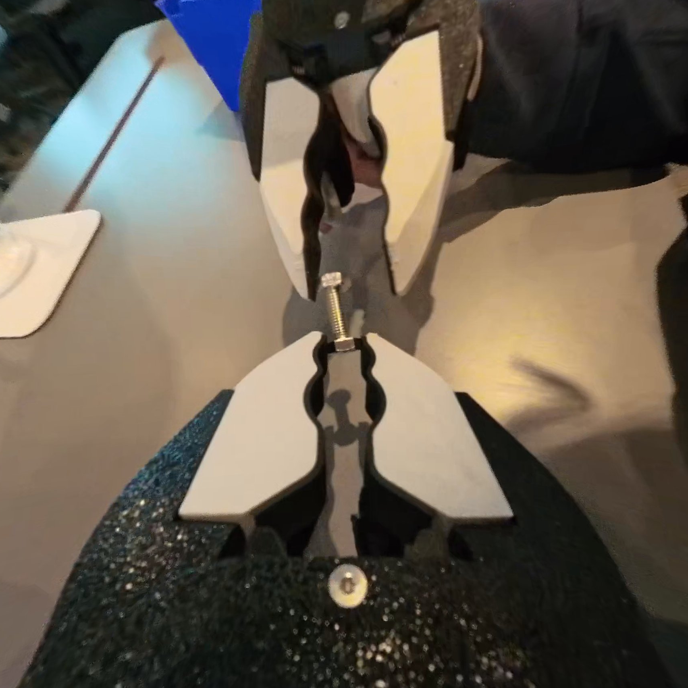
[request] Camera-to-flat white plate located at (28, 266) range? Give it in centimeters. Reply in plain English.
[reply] From the lens, the flat white plate located at (28, 266) is about 37.0 cm away.
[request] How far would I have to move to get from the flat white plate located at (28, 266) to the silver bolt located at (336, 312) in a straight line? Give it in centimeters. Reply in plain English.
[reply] The distance from the flat white plate located at (28, 266) to the silver bolt located at (336, 312) is 42.6 cm.
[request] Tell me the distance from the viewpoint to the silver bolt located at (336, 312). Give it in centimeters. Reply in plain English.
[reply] The silver bolt located at (336, 312) appears at a camera distance of 14.0 cm.
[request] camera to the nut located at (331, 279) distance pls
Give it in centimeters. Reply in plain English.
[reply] From where the picture was taken, the nut located at (331, 279) is about 14.5 cm away.
